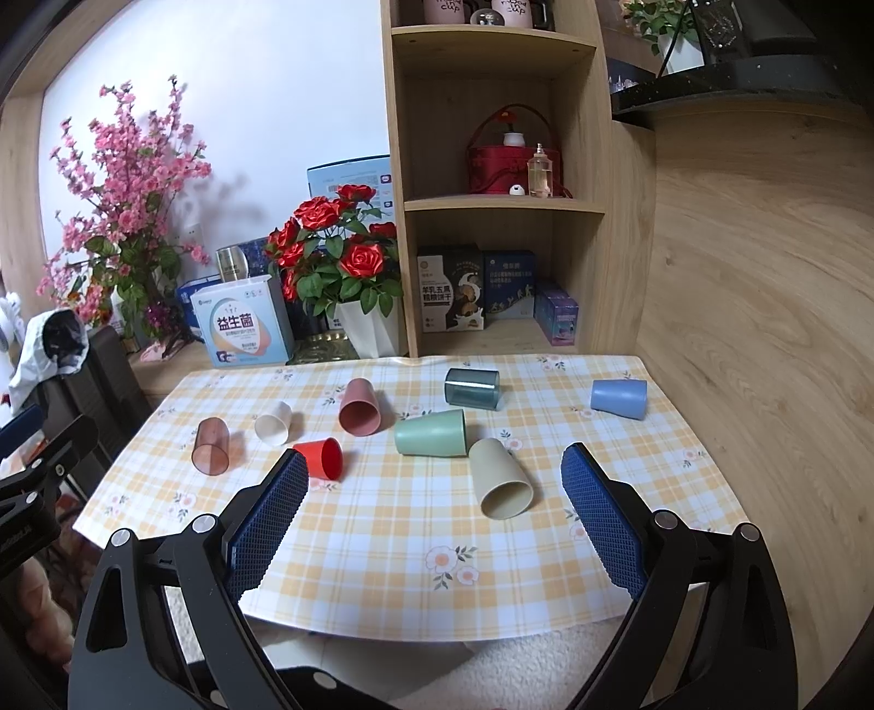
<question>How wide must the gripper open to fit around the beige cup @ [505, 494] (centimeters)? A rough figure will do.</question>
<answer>roughly 6 cm</answer>
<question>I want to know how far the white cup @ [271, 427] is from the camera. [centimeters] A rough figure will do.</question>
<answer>roughly 55 cm</answer>
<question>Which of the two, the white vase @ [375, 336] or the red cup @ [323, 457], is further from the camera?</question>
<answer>the white vase</answer>
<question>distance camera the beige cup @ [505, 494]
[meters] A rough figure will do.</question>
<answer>roughly 0.43 m</answer>
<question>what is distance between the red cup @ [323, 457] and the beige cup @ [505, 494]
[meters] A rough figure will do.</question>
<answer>roughly 0.26 m</answer>
